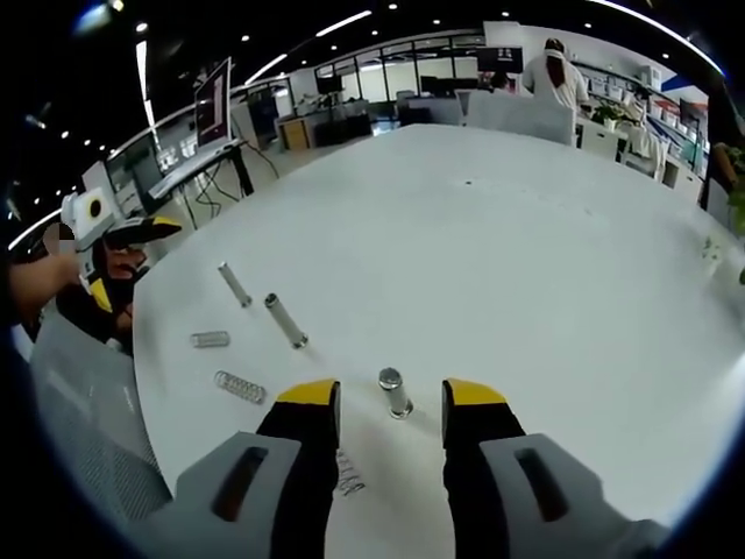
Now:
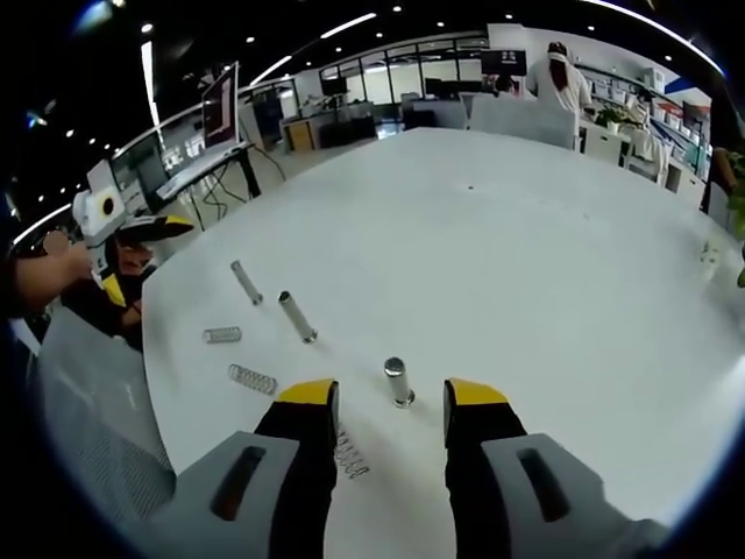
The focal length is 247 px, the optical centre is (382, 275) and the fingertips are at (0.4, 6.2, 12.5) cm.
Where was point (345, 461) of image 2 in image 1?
[342, 474]
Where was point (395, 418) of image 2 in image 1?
[392, 429]
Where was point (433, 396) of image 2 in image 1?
[431, 404]
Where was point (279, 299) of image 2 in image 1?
[266, 303]
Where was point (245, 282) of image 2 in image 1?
[233, 284]
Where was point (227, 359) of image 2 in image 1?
[215, 365]
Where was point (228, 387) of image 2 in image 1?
[215, 394]
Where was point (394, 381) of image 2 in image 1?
[390, 393]
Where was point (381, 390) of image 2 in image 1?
[377, 399]
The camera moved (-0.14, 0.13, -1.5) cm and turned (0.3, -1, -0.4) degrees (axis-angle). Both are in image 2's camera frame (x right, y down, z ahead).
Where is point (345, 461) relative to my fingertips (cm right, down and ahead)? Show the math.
In image 1: (342, 474)
Lens distortion: too large to triangulate
Depth by eye ≈ 13.4 cm
Right of the camera ≈ -2.6 cm
Down from the camera ≈ 12.9 cm
Offset = (right, down, depth) − fingertips = (-2.6, 12.9, 13.4) − (0.4, 6.2, 12.5) = (-3.0, 6.7, 0.9) cm
Between the fingers? no
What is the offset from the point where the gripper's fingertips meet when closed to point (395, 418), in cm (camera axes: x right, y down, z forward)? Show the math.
In image 1: (392, 429)
Lens distortion: too large to triangulate
Depth by eye ≈ 15.5 cm
Right of the camera ≈ 0.9 cm
Down from the camera ≈ 10.2 cm
Offset = (right, down, depth) − fingertips = (0.9, 10.2, 15.5) − (0.4, 6.2, 12.5) = (0.5, 4.0, 3.0) cm
Between the fingers? no
